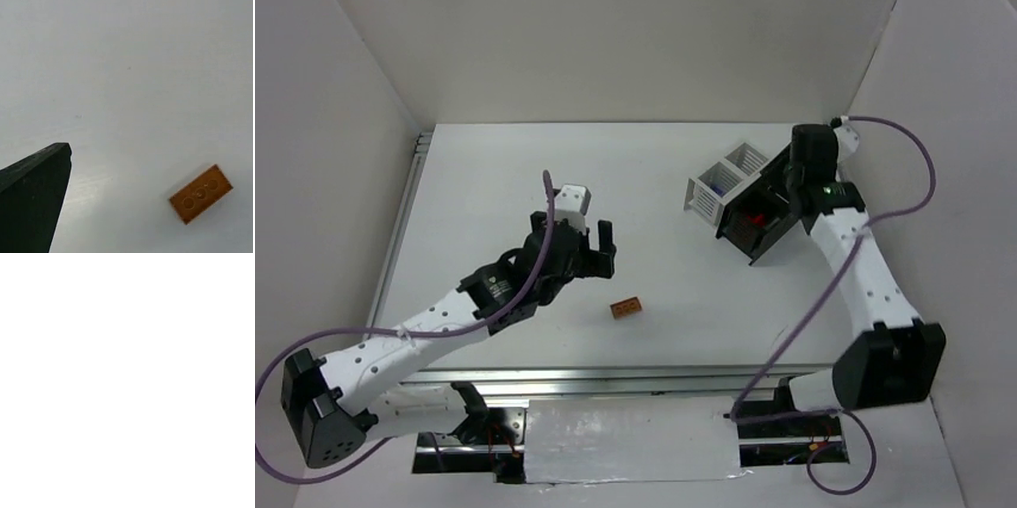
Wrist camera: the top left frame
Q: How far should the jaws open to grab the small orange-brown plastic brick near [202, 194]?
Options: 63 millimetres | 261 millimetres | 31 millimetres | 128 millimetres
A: 31 millimetres
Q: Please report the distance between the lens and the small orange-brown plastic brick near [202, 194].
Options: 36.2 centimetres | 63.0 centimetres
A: 36.2 centimetres
